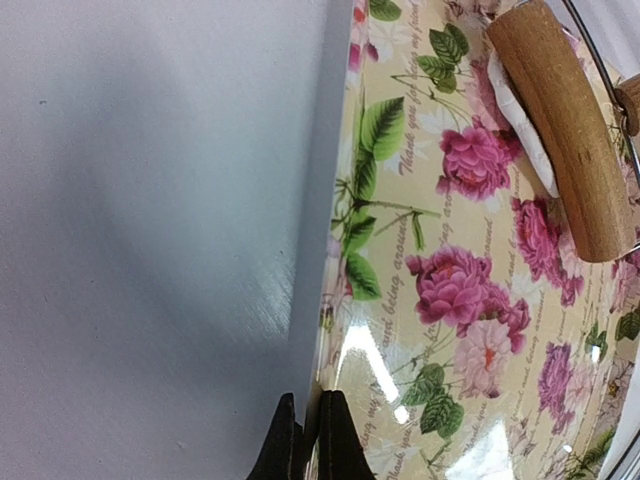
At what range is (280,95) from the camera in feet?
0.338

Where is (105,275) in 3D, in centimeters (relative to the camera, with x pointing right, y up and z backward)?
(-6.2, -1.3, -9.0)

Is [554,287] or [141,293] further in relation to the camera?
[554,287]

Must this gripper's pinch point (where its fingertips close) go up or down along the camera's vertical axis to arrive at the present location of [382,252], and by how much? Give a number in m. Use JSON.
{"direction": "up", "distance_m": 0.046}

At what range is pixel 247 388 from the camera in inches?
3.84

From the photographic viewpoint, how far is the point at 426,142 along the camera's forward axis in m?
0.110

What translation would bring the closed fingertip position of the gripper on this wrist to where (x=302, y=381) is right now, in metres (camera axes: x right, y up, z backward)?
(-0.003, 0.006, -0.006)

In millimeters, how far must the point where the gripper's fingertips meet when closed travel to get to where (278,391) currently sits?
12

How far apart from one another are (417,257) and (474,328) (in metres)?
0.038

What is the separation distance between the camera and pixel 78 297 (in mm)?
87

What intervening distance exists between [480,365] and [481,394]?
0.045 ft

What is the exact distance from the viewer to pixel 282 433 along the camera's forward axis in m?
0.069

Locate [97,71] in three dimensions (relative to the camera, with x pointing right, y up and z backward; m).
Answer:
(-0.071, 0.054, -0.089)

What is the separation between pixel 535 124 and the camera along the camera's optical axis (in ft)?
0.371

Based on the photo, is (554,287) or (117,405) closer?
(117,405)

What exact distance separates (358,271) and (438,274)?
0.030 metres

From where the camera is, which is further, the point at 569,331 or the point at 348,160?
the point at 569,331

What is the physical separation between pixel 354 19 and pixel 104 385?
6.00 inches

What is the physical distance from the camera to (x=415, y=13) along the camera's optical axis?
113mm

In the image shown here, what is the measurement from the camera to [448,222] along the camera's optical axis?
0.364ft

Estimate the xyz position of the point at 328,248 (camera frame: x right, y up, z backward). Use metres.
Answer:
(0.005, -0.004, -0.101)

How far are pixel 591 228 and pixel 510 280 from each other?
0.153 ft

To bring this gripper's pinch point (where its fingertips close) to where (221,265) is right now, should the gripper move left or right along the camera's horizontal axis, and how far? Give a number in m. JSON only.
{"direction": "left", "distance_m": 0.027}

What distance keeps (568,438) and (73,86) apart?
0.953 feet

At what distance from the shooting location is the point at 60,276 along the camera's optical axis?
86 millimetres
